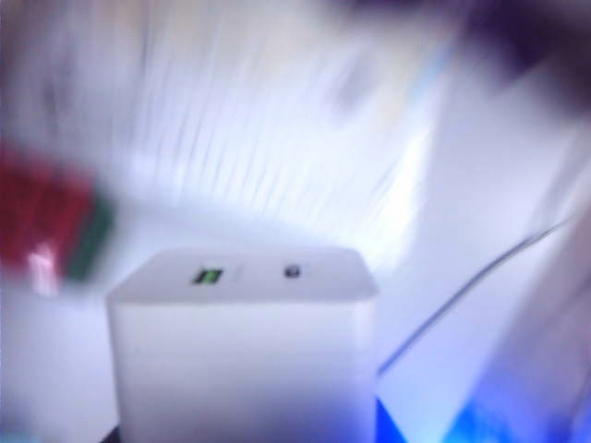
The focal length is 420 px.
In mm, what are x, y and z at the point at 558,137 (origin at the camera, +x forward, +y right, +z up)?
(401, 242, 81)

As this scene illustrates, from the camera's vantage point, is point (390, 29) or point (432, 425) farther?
point (390, 29)

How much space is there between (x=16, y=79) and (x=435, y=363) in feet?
1.24

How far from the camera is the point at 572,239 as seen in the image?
385mm

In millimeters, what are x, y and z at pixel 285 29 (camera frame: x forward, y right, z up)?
(342, -14, 158)

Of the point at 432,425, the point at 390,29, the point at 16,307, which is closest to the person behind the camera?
the point at 16,307

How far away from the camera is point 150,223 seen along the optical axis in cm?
30.8

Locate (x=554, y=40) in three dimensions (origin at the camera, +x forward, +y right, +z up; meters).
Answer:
(0.363, 0.217, 0.158)

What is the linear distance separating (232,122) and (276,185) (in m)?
0.06

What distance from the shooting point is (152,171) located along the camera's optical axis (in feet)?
1.00

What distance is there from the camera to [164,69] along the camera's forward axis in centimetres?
31.6

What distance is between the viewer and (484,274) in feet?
1.18

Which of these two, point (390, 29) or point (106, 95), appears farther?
point (390, 29)

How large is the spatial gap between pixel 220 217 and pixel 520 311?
265 mm

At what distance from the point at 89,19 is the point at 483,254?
1.193 ft

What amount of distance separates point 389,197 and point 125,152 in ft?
0.68

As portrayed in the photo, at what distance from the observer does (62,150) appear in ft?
0.97

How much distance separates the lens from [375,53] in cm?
35.9

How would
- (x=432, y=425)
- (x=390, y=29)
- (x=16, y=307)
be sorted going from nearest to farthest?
(x=16, y=307) < (x=432, y=425) < (x=390, y=29)

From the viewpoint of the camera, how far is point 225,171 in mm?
316

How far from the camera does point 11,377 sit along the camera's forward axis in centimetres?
27.3

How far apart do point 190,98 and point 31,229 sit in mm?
143
